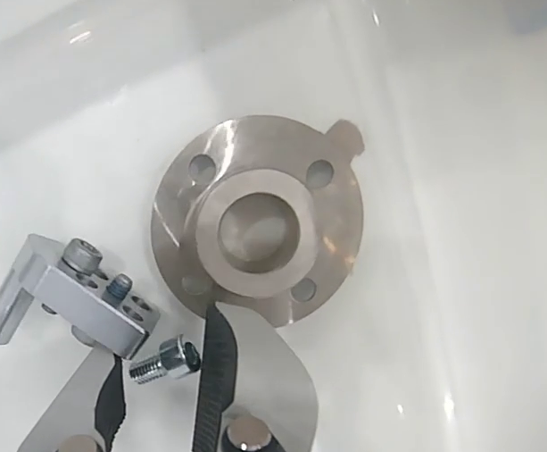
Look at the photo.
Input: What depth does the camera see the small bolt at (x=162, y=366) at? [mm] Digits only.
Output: 114
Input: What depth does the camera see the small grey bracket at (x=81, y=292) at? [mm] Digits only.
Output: 105
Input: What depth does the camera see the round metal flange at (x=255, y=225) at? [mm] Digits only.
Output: 125
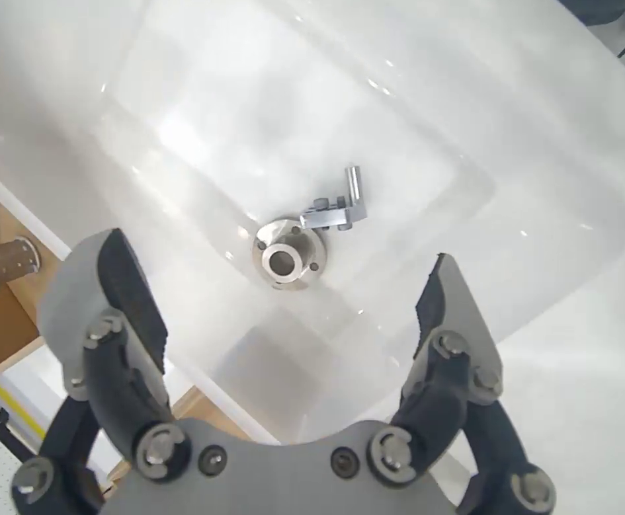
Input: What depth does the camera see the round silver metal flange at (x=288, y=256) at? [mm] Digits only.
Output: 226
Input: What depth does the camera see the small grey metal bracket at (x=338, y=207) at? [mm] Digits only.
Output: 212
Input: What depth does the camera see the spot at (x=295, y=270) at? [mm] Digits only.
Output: 223
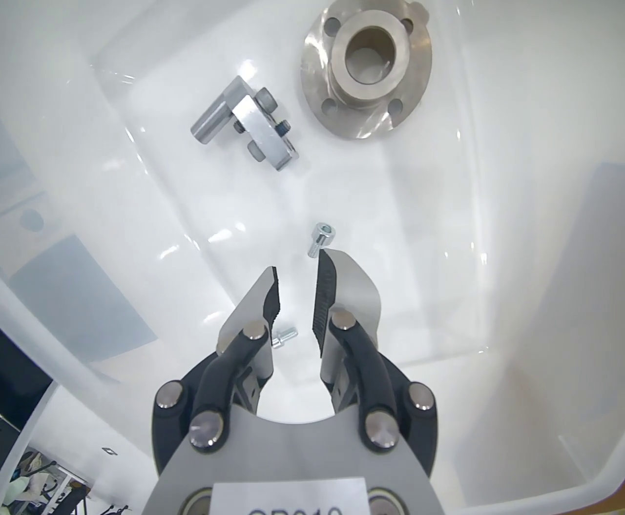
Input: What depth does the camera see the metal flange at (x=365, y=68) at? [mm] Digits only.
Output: 100
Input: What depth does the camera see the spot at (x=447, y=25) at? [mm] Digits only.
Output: 95
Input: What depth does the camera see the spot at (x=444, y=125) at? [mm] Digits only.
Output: 115
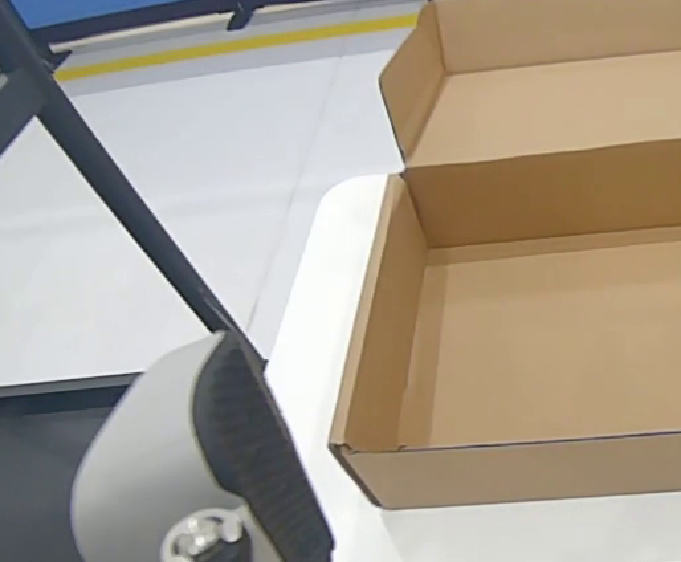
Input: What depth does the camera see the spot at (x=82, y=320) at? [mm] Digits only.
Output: 1442
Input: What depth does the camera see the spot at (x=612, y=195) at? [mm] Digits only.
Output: 404
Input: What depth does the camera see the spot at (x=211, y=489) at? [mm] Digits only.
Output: 90
